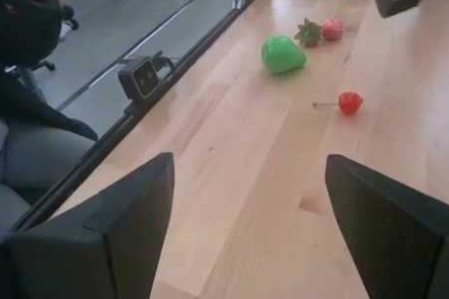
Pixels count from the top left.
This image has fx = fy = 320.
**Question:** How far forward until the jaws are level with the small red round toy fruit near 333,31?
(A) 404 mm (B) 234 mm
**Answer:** A

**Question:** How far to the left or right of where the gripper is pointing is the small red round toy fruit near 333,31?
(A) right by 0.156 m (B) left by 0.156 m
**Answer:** A

